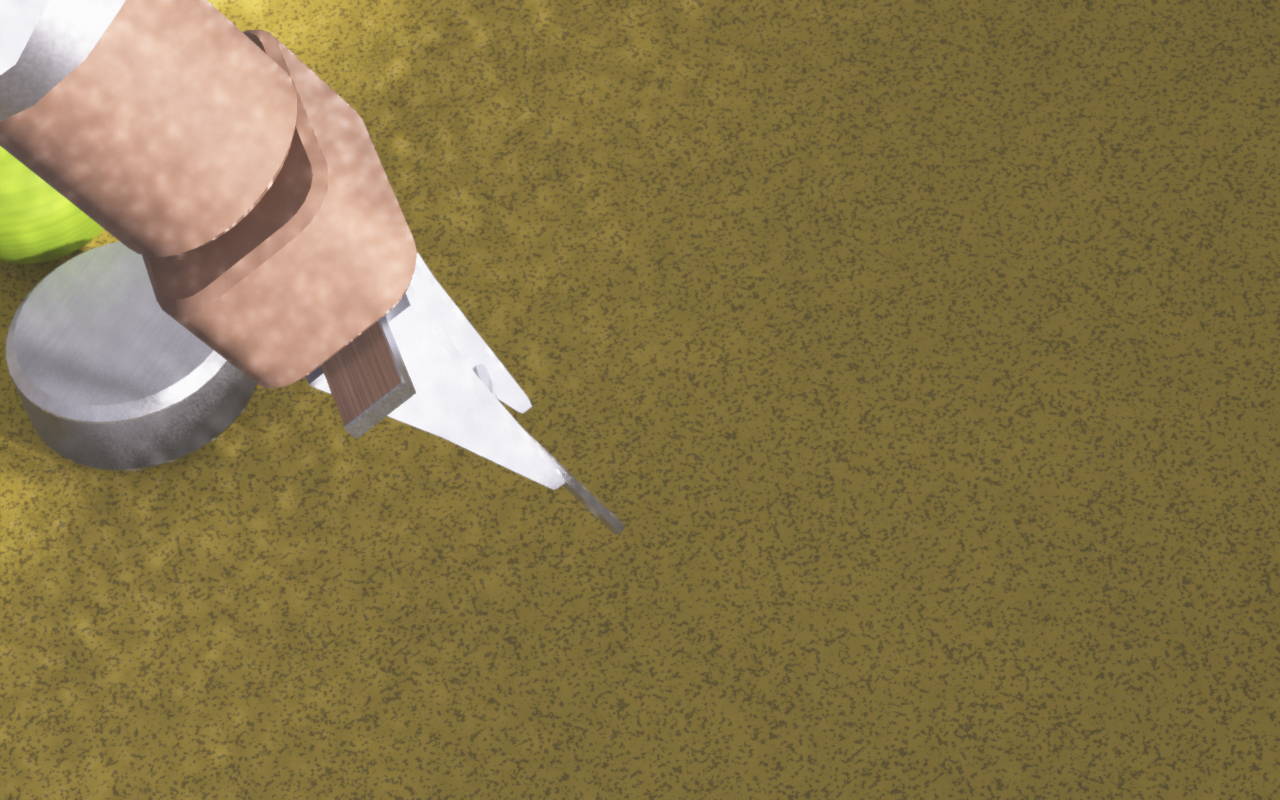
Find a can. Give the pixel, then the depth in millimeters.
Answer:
(117, 368), 1037 millimeters

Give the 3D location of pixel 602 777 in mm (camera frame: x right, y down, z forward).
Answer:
(-12, 118, 948)

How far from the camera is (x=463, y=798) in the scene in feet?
3.113

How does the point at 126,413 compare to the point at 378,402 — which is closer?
the point at 378,402

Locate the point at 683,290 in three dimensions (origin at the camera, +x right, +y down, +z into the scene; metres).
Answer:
(0.015, -0.039, 1.075)

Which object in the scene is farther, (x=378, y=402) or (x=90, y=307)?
(x=90, y=307)

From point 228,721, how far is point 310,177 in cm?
28.4

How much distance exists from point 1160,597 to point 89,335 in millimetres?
377

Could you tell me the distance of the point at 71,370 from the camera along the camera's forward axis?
1039mm

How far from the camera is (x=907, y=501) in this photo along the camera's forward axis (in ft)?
3.288

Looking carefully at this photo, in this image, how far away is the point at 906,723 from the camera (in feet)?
3.105

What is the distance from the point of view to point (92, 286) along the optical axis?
106.3cm

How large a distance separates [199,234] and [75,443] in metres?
0.306

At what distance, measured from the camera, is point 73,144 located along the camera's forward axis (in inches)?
28.51

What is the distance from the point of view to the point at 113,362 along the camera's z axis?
103.9cm

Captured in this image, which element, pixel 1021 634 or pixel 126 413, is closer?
pixel 1021 634

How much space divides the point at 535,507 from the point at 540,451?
0.165 m

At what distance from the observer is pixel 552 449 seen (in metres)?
1.036
